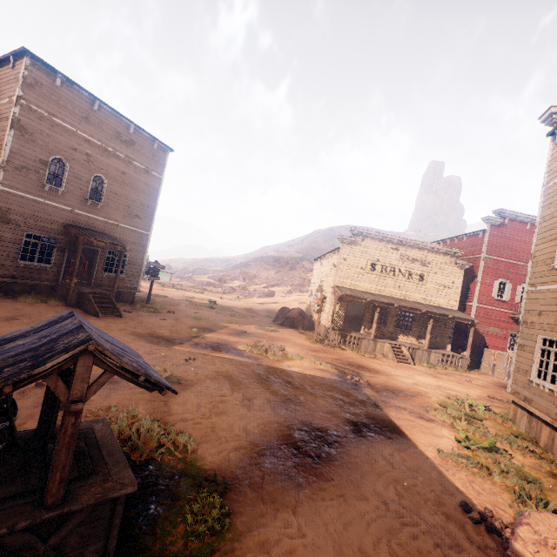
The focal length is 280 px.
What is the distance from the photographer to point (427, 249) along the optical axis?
21859mm

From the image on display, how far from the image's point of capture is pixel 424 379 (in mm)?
14461

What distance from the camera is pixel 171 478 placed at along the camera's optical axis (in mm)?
4270

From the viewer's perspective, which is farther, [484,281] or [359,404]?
[484,281]

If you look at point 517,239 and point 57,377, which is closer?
point 57,377

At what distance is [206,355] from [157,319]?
253 inches

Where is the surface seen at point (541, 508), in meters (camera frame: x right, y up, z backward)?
(4.80, -4.19, -5.07)

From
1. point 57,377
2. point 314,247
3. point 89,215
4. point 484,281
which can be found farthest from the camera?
point 314,247

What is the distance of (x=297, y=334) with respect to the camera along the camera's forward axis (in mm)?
21156

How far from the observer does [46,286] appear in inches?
572

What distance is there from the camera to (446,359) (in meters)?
19.9

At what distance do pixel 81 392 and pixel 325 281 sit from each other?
2250 cm

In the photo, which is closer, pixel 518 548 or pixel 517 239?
pixel 518 548

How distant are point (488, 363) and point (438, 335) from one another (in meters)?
3.88

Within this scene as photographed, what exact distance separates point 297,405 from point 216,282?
49587 mm

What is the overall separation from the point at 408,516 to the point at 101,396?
20.6 feet

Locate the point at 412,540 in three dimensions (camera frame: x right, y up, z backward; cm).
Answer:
(193, -376, -399)

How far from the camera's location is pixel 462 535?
429 cm

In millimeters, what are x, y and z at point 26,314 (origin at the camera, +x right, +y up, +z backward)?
(-9881, -1416, -10922)

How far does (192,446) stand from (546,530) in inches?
225

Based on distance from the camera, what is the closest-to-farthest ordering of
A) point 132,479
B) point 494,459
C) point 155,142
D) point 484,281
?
point 132,479 → point 494,459 → point 155,142 → point 484,281

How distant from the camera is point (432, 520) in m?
4.47

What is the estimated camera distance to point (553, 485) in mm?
6379
